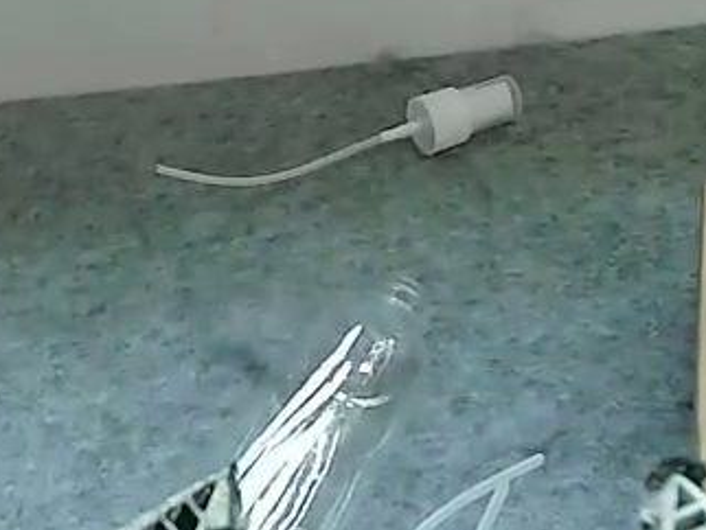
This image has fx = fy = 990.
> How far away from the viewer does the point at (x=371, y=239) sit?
14.2 inches
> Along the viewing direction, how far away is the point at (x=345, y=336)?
12.7 inches
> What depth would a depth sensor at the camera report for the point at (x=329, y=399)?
11.9 inches
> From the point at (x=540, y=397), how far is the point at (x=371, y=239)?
3.7 inches
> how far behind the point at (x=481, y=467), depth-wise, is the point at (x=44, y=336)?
2.6 inches
